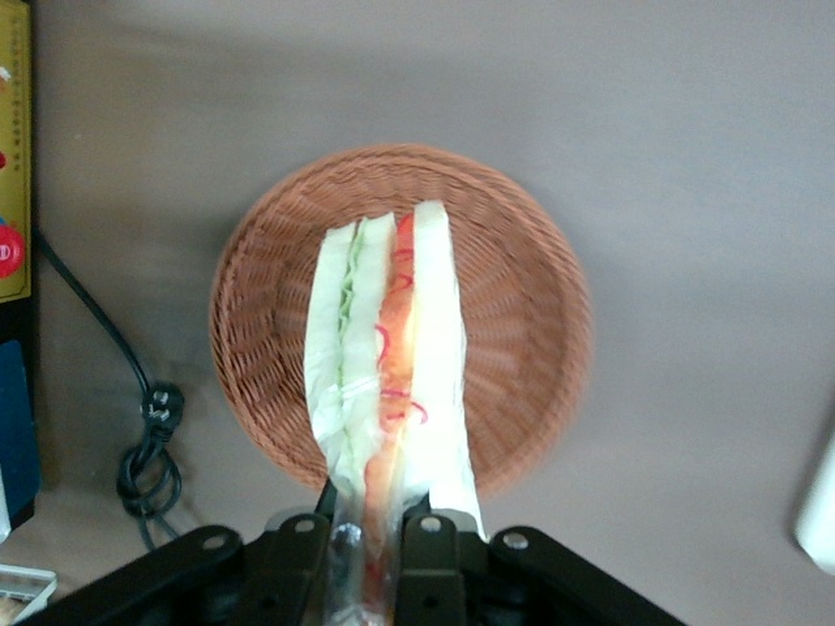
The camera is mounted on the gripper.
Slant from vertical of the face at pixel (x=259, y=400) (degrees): 36°
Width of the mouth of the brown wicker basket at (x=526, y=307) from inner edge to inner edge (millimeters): 271 mm
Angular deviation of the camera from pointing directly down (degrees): 14°
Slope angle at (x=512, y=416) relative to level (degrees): 50°
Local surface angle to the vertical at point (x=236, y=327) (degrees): 31°
